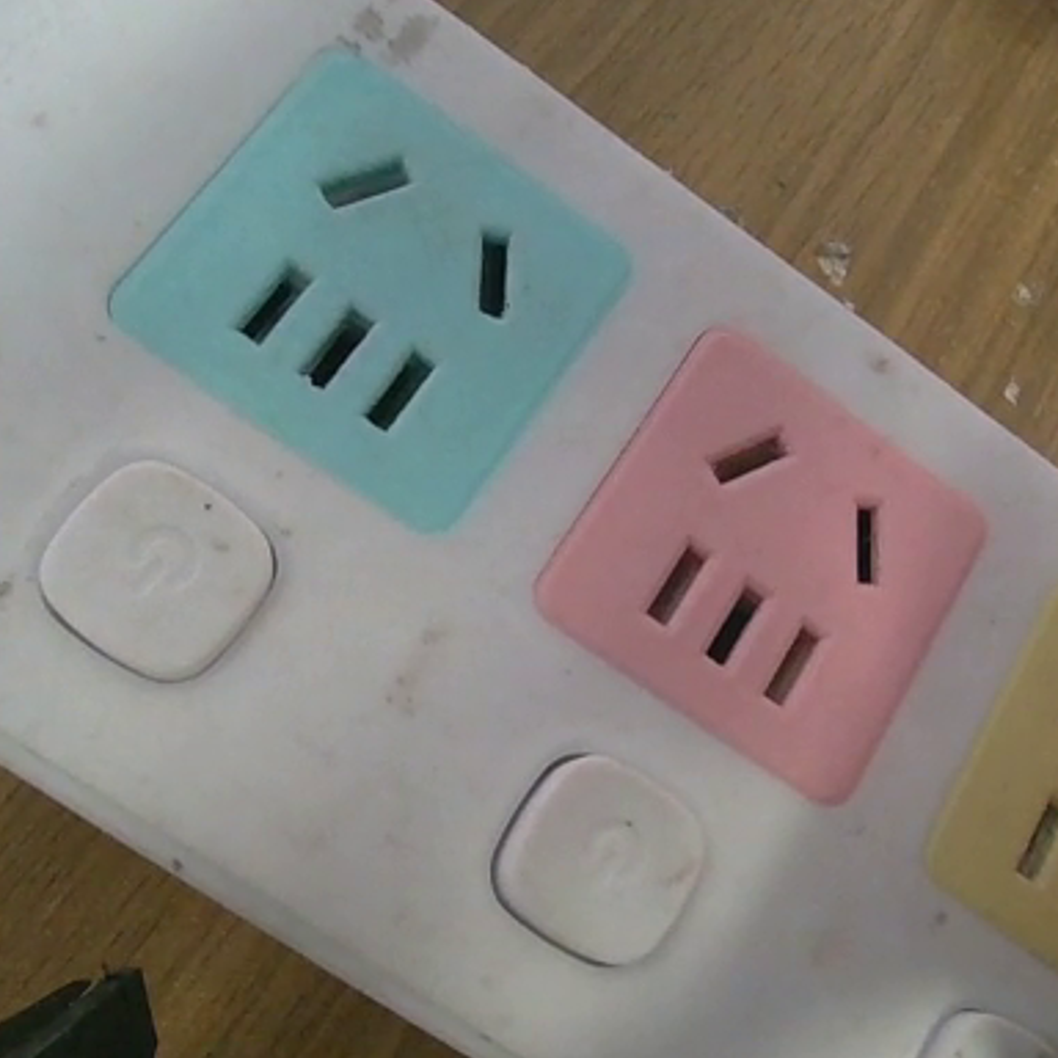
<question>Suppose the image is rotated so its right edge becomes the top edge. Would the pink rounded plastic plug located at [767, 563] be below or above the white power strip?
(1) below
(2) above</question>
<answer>(2) above</answer>
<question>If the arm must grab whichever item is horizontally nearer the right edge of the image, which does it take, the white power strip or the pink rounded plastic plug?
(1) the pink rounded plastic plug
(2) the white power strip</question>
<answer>(1) the pink rounded plastic plug</answer>
